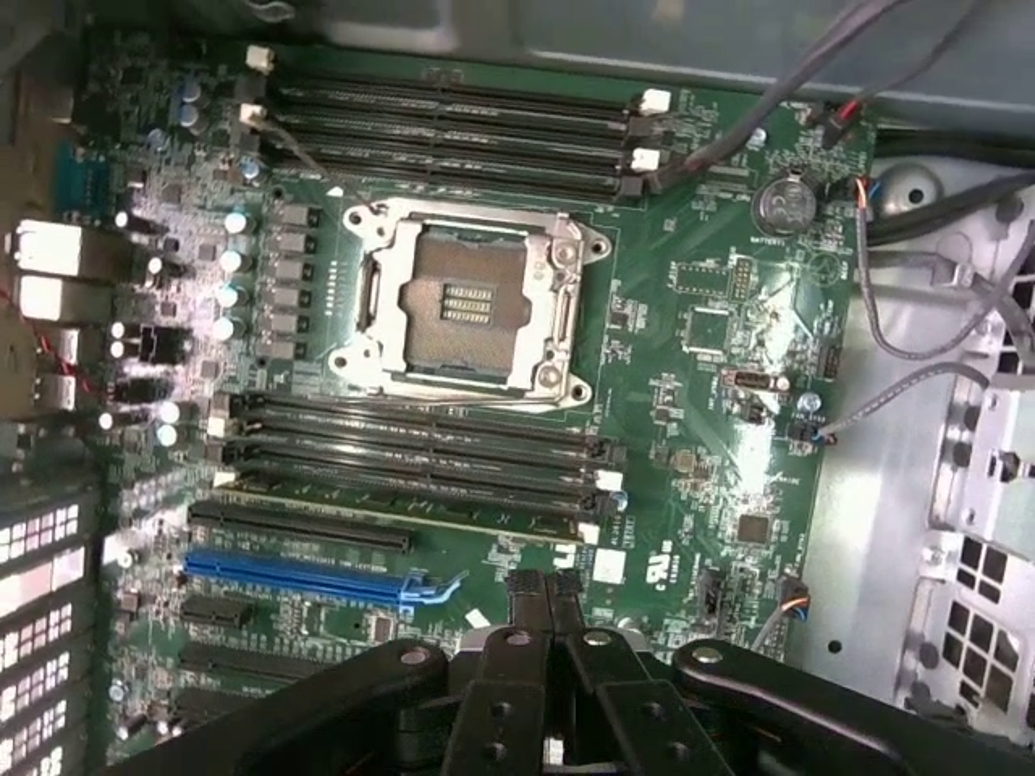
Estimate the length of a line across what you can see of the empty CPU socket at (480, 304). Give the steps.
True span ≈ 8.3 cm
Edges: (360, 292), (576, 314)
Apparent span = √((576 − 360)² + (314 − 292)²) = 217 px
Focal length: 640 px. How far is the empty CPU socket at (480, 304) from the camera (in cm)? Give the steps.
Distance = focal length × true span ÷ apparent span = 640 × 8.3 ÷ 217 = 24.5 cm
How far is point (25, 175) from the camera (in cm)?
22.9
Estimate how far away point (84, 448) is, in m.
0.261
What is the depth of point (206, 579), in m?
0.263
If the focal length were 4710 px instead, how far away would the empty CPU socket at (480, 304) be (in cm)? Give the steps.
Distance = focal length × true span ÷ apparent span = 4710 × 8.3 ÷ 217 = 180.2 cm
